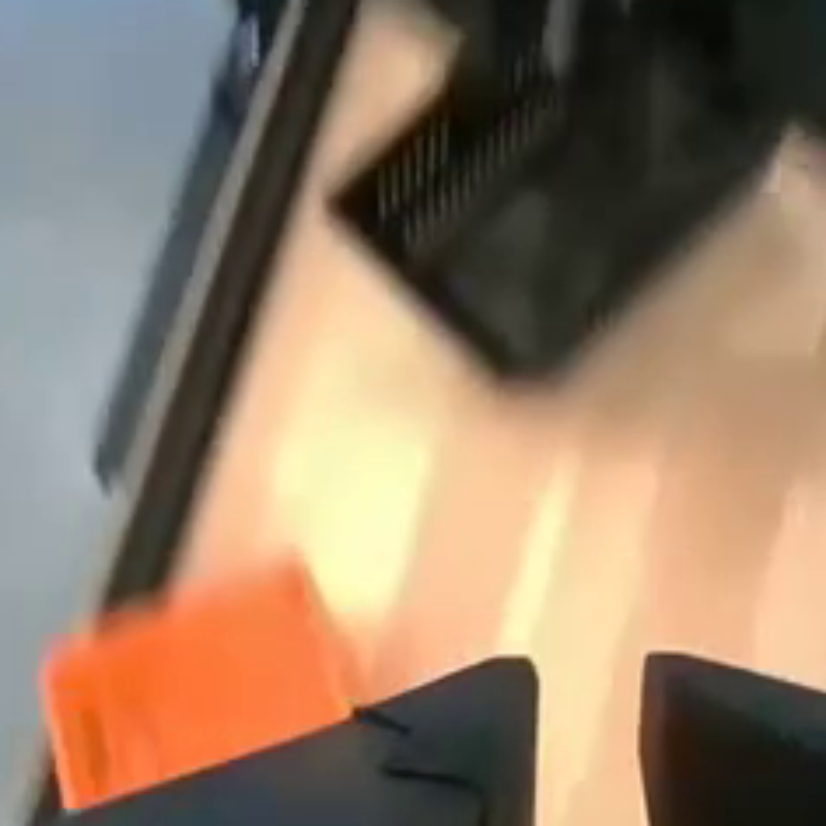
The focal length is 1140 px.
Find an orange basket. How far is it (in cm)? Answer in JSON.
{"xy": [204, 673], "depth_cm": 44.3}
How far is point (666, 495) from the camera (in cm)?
44.7
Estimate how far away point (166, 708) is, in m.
0.45
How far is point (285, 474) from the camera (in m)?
0.49
